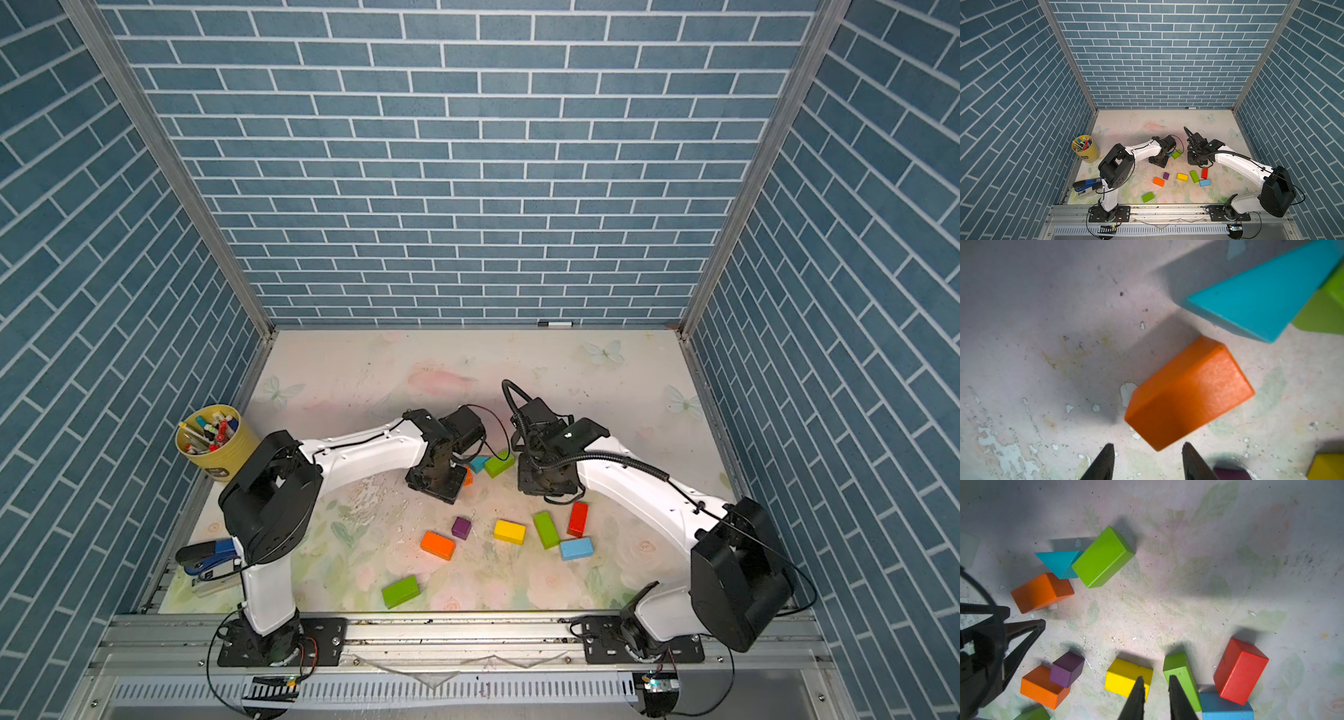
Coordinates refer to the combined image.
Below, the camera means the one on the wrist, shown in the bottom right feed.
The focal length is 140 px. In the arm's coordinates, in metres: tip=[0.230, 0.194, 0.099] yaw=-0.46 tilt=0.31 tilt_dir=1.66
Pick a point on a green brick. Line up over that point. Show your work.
Green brick: pixel (1103, 557)
Spot straight below the gripper: (1164, 629)
Error right in the image ≈ -0.063 m
Error up in the image ≈ 0.084 m
Image right, in the arm's axes = (cos(yaw), sin(yaw)) = (cos(-0.46), sin(-0.46)) = (0.896, -0.444)
Image up, in the arm's axes = (-sin(yaw), cos(yaw)) = (0.444, 0.896)
Move = error right × image right + error up × image up = -0.063 × (0.896, -0.444) + 0.084 × (0.444, 0.896) = (-0.019, 0.103) m
New position = tip + move = (0.230, 0.194) + (-0.019, 0.103) = (0.211, 0.297) m
Distance to move = √((-0.019)² + 0.103²) = 0.105 m
Lined up before the move (within 0.02 m)? 0.105 ≥ 0.02, so no
